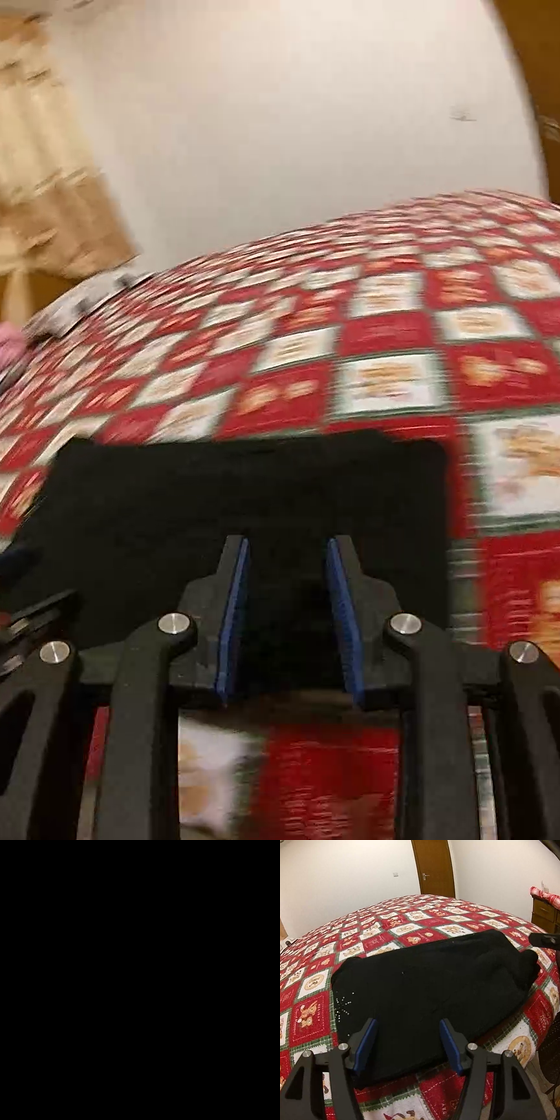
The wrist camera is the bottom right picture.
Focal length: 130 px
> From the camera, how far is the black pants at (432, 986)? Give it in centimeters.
14.0
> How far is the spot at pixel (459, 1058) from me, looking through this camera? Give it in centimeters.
6.4
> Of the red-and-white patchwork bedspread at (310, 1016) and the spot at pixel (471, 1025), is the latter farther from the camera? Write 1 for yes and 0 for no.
0
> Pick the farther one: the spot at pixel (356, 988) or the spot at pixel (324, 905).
spot at pixel (324, 905)
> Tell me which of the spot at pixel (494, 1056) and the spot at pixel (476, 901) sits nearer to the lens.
spot at pixel (494, 1056)
